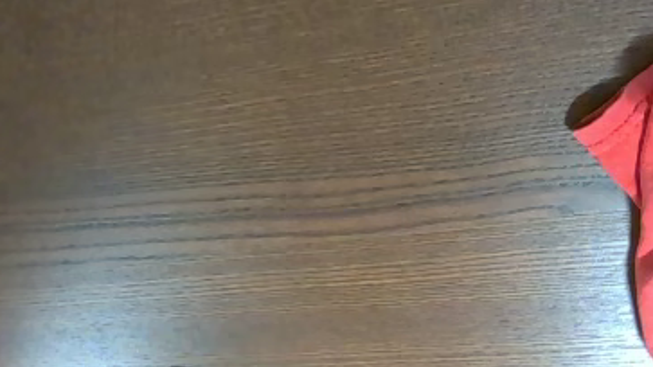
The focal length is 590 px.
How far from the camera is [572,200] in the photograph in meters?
0.251

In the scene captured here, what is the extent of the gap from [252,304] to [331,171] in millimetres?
86

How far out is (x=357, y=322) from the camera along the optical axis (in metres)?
0.292

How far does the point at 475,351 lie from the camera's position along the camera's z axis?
0.285 metres

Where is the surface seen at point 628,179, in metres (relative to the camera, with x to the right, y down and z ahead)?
(0.126, -0.002, 0.239)

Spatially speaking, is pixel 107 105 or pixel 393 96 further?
pixel 107 105

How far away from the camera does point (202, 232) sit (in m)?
0.291

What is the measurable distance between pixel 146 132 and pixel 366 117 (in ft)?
0.343

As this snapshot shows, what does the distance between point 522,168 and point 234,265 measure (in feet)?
0.478

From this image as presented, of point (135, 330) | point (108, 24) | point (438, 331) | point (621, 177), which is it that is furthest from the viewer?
point (135, 330)

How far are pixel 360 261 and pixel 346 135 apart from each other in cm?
6.3

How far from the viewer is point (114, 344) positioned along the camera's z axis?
0.327 meters

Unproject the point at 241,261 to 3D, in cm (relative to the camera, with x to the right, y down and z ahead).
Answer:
(-4.2, 3.9, 29.2)

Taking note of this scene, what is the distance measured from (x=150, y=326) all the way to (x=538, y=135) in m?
0.222

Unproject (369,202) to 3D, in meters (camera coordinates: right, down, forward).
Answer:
(0.020, 0.009, 0.269)

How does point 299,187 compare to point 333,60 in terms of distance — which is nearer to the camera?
point 333,60

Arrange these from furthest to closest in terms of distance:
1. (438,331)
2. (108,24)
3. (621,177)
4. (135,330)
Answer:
1. (135,330)
2. (438,331)
3. (108,24)
4. (621,177)

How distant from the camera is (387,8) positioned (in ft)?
0.780

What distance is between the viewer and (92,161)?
288mm

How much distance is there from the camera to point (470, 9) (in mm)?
232

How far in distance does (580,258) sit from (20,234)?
0.281 metres

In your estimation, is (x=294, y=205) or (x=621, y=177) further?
(x=294, y=205)

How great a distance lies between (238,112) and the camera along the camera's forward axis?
265 millimetres
